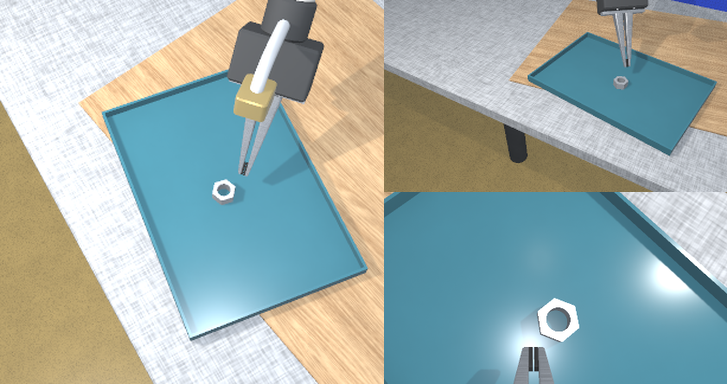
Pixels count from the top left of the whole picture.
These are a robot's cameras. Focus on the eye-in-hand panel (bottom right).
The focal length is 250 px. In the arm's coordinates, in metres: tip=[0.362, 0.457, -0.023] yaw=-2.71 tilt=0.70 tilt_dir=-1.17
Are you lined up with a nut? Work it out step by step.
Nut: at (568, 314)
Where the gripper would land if lowered vertically: (531, 349)
Gap right in the image ≈ 0.025 m
Gap up in the image ≈ 0.023 m
Image right, in the arm's axes = (cos(yaw), sin(yaw)) = (cos(-2.71), sin(-2.71)) = (-0.908, -0.418)
Image up, in the arm's axes = (-sin(yaw), cos(yaw)) = (0.418, -0.908)
Move = gap right · image right + gap up · image up = 0.025 · (-0.908, -0.418) + 0.023 · (0.418, -0.908) = (-0.013, -0.031) m
Goal = tip + move = (0.362, 0.457) + (-0.013, -0.031) = (0.349, 0.426) m
Distance to move = √((-0.013)² + (-0.031)²) = 0.034 m
Lined up (within 0.02 m)? 0.034 ≥ 0.02, so no
